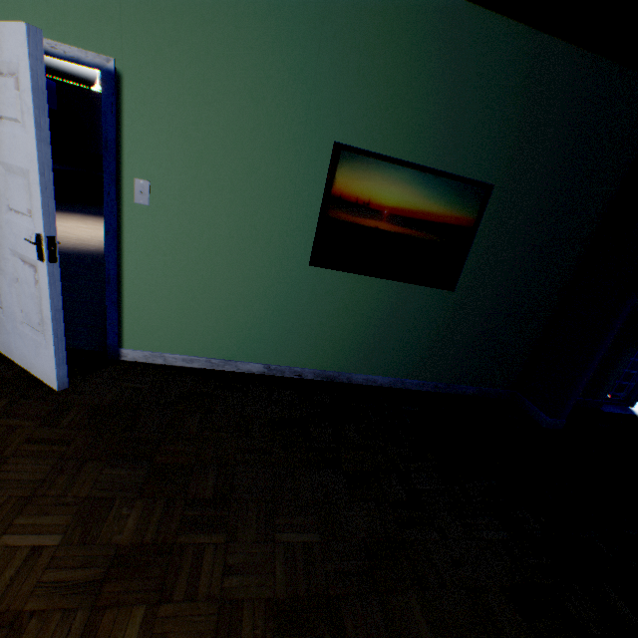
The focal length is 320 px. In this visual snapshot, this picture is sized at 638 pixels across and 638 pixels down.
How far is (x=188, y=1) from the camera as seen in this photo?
6.73 feet

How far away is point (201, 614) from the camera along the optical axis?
135 cm

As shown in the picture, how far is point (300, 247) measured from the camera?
2.76 metres

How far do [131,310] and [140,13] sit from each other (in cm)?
206

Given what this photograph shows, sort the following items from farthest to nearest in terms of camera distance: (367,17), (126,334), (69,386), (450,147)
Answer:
(126,334) → (450,147) → (69,386) → (367,17)

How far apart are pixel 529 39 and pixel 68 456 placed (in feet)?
14.1

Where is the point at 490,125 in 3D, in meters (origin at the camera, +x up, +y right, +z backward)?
(1.59, 1.41, -2.61)

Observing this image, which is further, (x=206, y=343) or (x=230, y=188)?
(x=206, y=343)

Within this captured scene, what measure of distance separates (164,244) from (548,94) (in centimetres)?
335

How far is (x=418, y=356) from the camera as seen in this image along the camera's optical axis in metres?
3.39

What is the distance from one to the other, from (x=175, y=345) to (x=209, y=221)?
1169 mm

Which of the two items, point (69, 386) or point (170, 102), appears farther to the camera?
point (69, 386)

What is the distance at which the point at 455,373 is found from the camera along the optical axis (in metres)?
3.55

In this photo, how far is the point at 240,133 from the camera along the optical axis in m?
2.37

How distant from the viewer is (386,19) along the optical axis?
2242mm

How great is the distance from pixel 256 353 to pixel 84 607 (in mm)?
2007

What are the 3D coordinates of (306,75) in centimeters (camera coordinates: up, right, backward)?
(175, -9, -229)

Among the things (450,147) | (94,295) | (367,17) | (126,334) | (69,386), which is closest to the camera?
(367,17)

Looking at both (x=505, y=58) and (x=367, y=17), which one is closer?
(x=367, y=17)

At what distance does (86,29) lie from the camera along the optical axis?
2027mm

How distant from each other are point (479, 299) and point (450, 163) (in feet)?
4.41

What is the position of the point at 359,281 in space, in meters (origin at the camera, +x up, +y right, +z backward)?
(0.35, 0.37, -2.96)

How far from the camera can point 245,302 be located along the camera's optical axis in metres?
2.87
